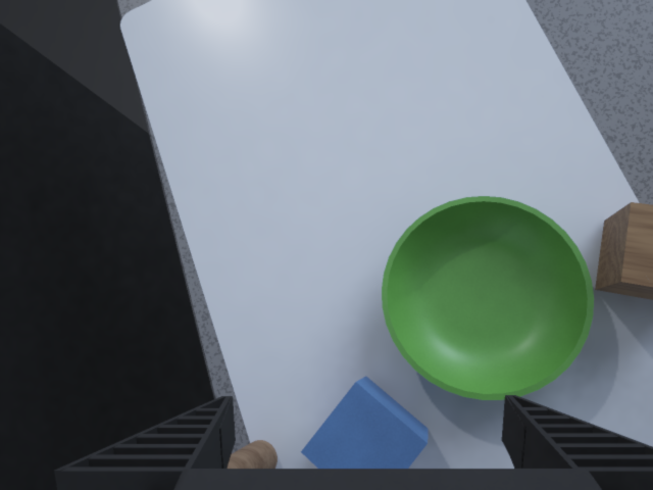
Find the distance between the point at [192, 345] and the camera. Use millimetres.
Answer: 1088 millimetres or so.
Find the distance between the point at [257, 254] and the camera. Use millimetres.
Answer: 316 millimetres or so.
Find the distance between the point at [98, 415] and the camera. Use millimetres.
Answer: 726 millimetres or so.
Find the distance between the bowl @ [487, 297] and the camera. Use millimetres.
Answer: 281 millimetres or so.
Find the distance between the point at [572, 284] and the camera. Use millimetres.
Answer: 261 millimetres or so.
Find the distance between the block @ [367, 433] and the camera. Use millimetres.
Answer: 243 millimetres or so.
